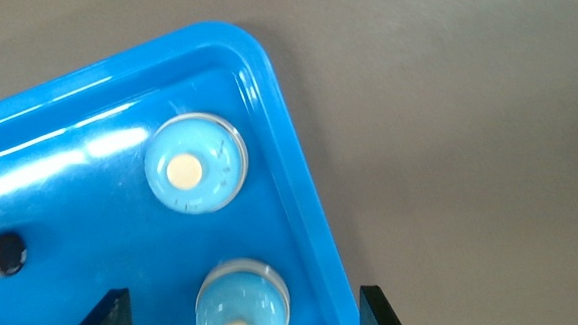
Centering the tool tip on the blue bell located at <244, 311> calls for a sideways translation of 4 mm left.
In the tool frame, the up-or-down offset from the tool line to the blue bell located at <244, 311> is 46 mm down.
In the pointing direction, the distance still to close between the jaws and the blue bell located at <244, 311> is 69 mm.
